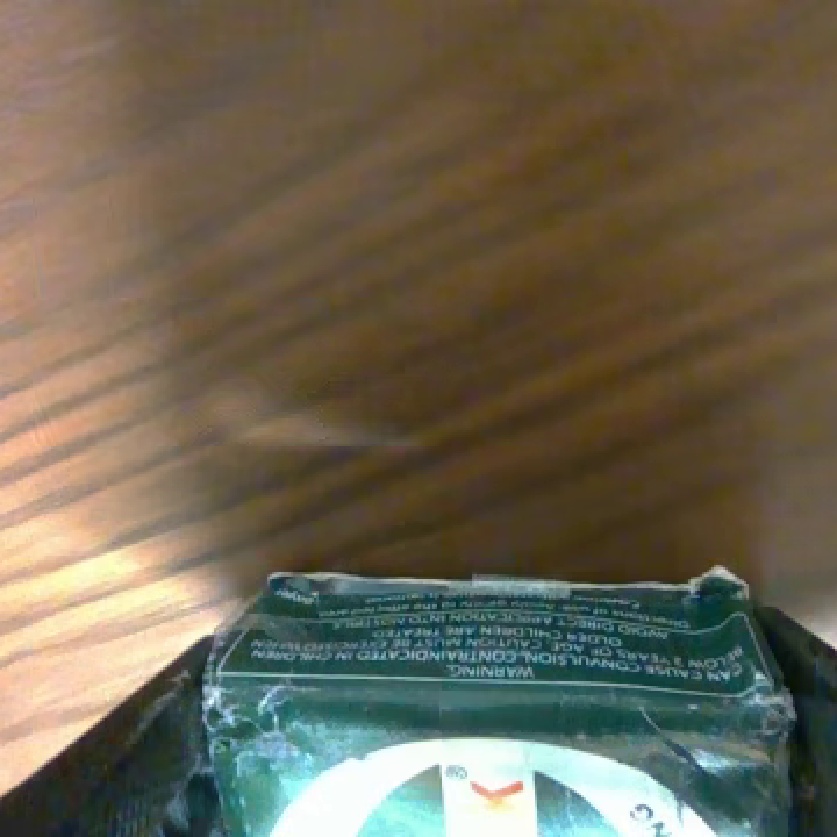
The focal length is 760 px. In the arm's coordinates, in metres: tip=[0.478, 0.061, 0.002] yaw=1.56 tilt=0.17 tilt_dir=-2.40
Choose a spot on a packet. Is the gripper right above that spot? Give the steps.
Packet: at (496, 707)
Going straight down, the gripper lands at: (470, 692)
Error right in the image ≈ 0.005 m
Error up in the image ≈ 0.012 m
Image right, in the arm's axes = (cos(yaw), sin(yaw)) = (cos(1.56), sin(1.56)) = (0.011, 1.000)
Image up, in the arm's axes = (-sin(yaw), cos(yaw)) = (-1.000, 0.011)
Move = error right × image right + error up × image up = 0.005 × (0.011, 1.000) + 0.012 × (-1.000, 0.011) = (-0.012, 0.005) m
Goal = tip + move = (0.478, 0.061) + (-0.012, 0.005) = (0.466, 0.066) m
Length of the move = √((-0.012)² + 0.005²) = 0.013 m
Lined up (within 0.02 m)? 0.013 < 0.02, so yes
